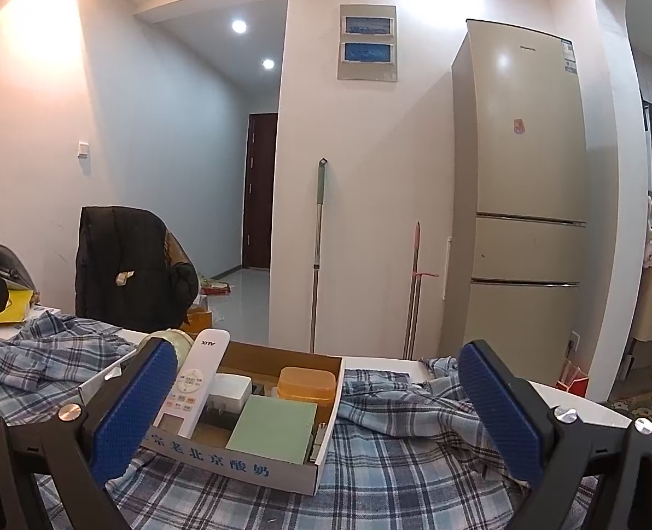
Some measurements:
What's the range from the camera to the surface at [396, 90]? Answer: 156.9 cm
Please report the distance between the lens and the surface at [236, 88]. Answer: 379.3 cm
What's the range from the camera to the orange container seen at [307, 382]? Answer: 33.1 cm
